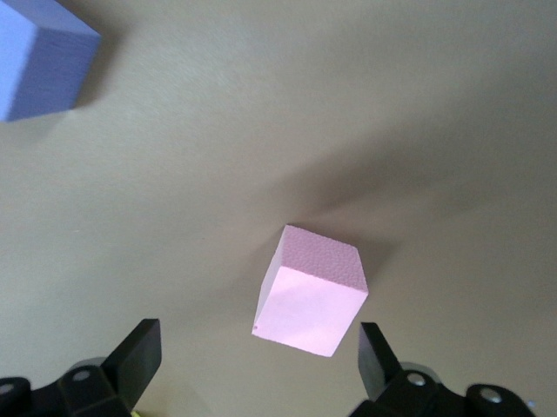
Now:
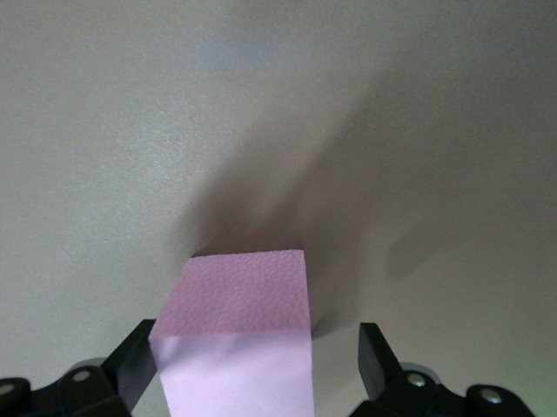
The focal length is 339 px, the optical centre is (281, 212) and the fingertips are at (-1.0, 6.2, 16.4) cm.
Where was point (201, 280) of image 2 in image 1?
[300, 243]
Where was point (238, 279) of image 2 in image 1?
[321, 250]
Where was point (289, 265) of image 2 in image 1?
[351, 254]
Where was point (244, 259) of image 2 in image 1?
[323, 239]
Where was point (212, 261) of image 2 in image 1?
[303, 232]
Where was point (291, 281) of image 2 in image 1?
[353, 264]
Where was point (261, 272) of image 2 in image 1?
[335, 252]
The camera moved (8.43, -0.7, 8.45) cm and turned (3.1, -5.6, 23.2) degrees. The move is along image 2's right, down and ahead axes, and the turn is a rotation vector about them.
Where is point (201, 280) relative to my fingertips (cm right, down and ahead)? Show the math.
Same point in image 1: (300, 243)
Lens distortion: small
With the camera's turn undone = (300, 243) rotated by (-3.1, 5.6, -23.2) degrees = (347, 245)
Parallax in x = 347 - 201 = 146 px
Pixels from centre = 347 - 281 = 66 px
Depth = (focal length × move right - pixels from centre × move ahead) / parallax = (339 × 8.43 - 66 × 8.45) / 146 = (2857.77 - 557.7) / 146 = 2300.07 / 146 = 15.8 cm
Right of the camera = (x - centre x) × depth / focal length = (201 - 281) × 15.8 / 339 = -3.7 cm
Down from the camera = (y - centre y) × depth / focal length = (280 - 212) × 15.8 / 339 = 3.2 cm
From the fingertips = (right, down, depth) - fingertips = (-3.7, 3.2, 15.8) - (-1.0, 6.2, 16.4) = (-2.7, -3.0, -0.6) cm
Between the fingers? no
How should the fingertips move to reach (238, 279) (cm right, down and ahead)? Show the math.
Same point in image 1: (321, 250)
Lens distortion: small
With the camera's turn undone = (321, 250) rotated by (-3.1, 5.6, -23.2) degrees = (370, 243)
Parallax in x = 370 - 238 = 132 px
Pixels from centre = 370 - 281 = 89 px
Depth = (focal length × move right - pixels from centre × move ahead) / parallax = (339 × 8.43 - 89 × 8.45) / 132 = (2857.77 - 752.05) / 132 = 2105.72 / 132 = 16.0 cm
Right of the camera = (x - centre x) × depth / focal length = (238 - 281) × 16.0 / 339 = -2.0 cm
Down from the camera = (y - centre y) × depth / focal length = (279 - 212) × 16.0 / 339 = 3.2 cm
From the fingertips = (right, down, depth) - fingertips = (-2.0, 3.2, 16.0) - (-1.0, 6.2, 16.4) = (-1.0, -3.0, -0.4) cm
Between the fingers? no
